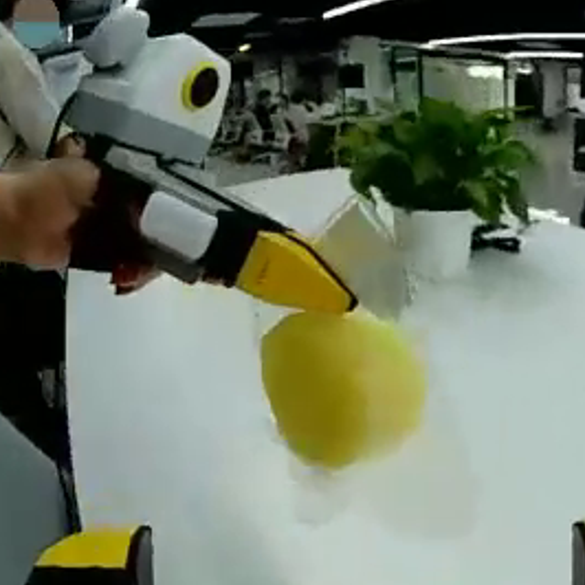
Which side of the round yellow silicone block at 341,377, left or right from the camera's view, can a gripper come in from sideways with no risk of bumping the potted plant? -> left
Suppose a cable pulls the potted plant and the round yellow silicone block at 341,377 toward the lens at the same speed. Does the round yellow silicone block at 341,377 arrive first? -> yes
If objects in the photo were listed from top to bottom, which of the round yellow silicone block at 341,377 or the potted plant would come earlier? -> the potted plant
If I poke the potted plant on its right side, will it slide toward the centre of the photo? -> yes
